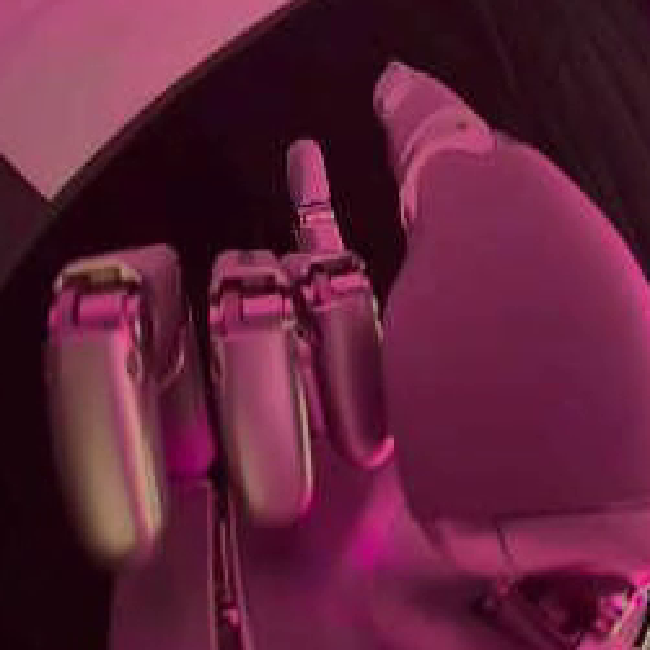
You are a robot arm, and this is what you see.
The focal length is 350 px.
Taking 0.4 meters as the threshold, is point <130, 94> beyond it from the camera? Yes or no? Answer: no
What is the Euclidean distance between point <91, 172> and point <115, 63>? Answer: ~0.081 meters
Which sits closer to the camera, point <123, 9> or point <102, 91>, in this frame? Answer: point <123, 9>
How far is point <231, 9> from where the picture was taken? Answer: ~0.193 meters
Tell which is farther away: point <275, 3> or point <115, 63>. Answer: point <275, 3>
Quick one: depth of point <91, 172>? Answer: ~0.213 meters
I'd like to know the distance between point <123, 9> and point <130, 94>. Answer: ~0.060 meters
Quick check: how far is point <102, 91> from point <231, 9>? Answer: ~0.097 meters
